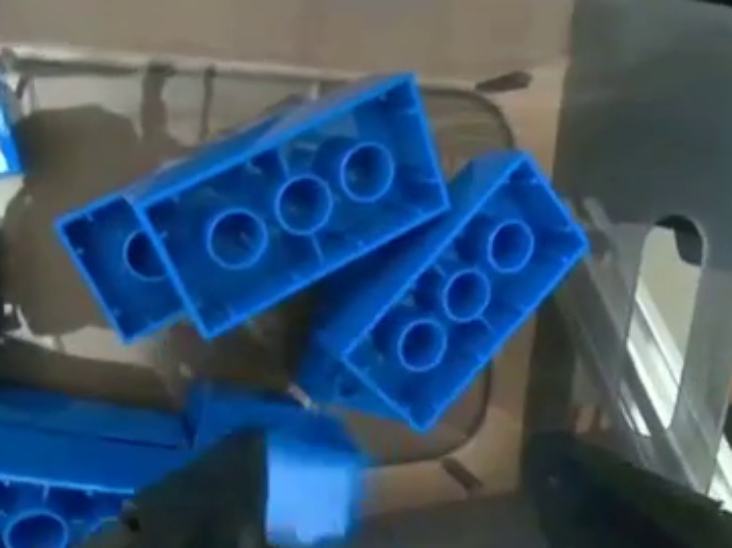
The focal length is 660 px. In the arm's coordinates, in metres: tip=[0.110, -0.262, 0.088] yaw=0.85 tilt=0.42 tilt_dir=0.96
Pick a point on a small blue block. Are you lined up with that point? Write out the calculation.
Small blue block: pixel (309, 482)
Spot straight below the gripper: (239, 328)
Offset right in the image ≈ 0.001 m
Offset up in the image ≈ -0.024 m
Image right, in the arm's axes = (cos(yaw), sin(yaw)) = (cos(0.85), sin(0.85)) = (0.660, 0.751)
Image up, in the arm's axes = (-sin(yaw), cos(yaw)) = (-0.751, 0.660)
Move = offset right · image right + offset up · image up = 0.001 · (0.660, 0.751) + (-0.024) · (-0.751, 0.660) = (0.019, -0.015) m
New position = tip + move = (0.110, -0.262) + (0.019, -0.015) = (0.129, -0.277) m
Length of the move = √(0.019² + (-0.015)²) = 0.024 m
Lined up (within 0.02 m)? 0.024 ≥ 0.02, so no
